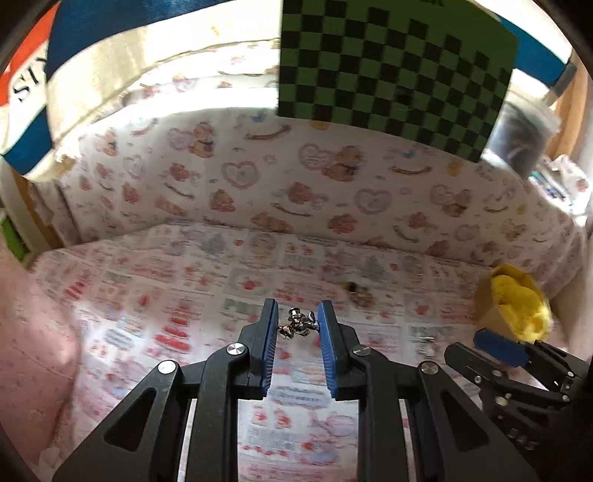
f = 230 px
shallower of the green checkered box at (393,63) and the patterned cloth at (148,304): The green checkered box
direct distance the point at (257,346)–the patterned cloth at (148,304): 167 mm
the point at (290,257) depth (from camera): 234 mm
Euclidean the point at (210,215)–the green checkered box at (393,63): 234 mm
